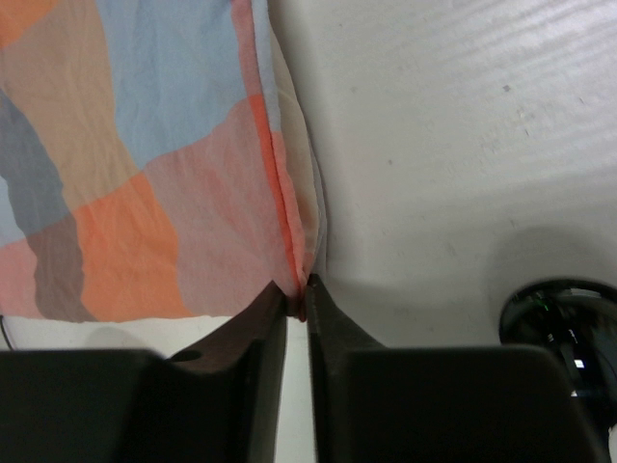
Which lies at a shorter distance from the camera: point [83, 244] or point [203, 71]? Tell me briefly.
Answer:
Point [203, 71] sits closer.
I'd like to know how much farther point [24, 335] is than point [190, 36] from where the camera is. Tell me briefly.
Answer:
Close to 8.7 inches.
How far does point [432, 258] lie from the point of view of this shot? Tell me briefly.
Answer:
About 5.2 inches from the camera.
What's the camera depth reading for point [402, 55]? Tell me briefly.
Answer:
Looks like 4.8 inches.
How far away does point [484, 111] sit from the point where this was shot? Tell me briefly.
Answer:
Somewhere near 4.5 inches.
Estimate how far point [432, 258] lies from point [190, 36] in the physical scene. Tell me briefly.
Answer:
Approximately 5.3 inches.
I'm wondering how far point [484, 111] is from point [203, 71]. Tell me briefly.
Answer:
About 4.5 inches apart.
